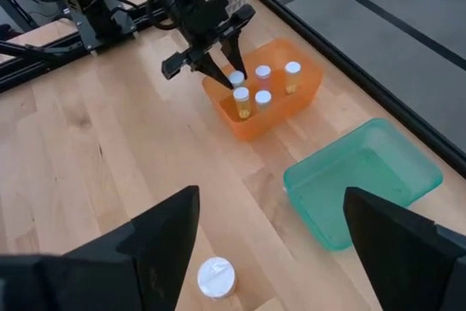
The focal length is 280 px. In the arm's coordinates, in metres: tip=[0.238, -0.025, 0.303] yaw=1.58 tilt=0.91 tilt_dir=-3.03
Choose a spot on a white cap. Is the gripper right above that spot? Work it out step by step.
White cap: at (217, 272)
Going straight down, the gripper lands at: (285, 290)
Error right in the image ≈ -0.080 m
Error up in the image ≈ 0.014 m
Image right, in the arm's axes = (cos(yaw), sin(yaw)) = (cos(1.58), sin(1.58)) = (-0.009, 1.000)
Image up, in the arm's axes = (-sin(yaw), cos(yaw)) = (-1.000, -0.009)
Move = error right × image right + error up × image up = -0.080 × (-0.009, 1.000) + 0.014 × (-1.000, -0.009) = (-0.013, -0.080) m
New position = tip + move = (0.238, -0.025) + (-0.013, -0.080) = (0.225, -0.105) m
Distance to move = √((-0.013)² + (-0.080)²) = 0.081 m
Lined up (within 0.02 m)? 0.081 ≥ 0.02, so no
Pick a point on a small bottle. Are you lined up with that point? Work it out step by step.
Small bottle: at (293, 66)
Going straight down, the gripper lands at: (285, 290)
Error right in the image ≈ 0.040 m
Error up in the image ≈ 0.359 m
Image right, in the arm's axes = (cos(yaw), sin(yaw)) = (cos(1.58), sin(1.58)) = (-0.009, 1.000)
Image up, in the arm's axes = (-sin(yaw), cos(yaw)) = (-1.000, -0.009)
Move = error right × image right + error up × image up = 0.040 × (-0.009, 1.000) + 0.359 × (-1.000, -0.009) = (-0.359, 0.037) m
New position = tip + move = (0.238, -0.025) + (-0.359, 0.037) = (-0.121, 0.012) m
Distance to move = √((-0.359)² + 0.037²) = 0.361 m
Lined up (within 0.02 m)? 0.361 ≥ 0.02, so no
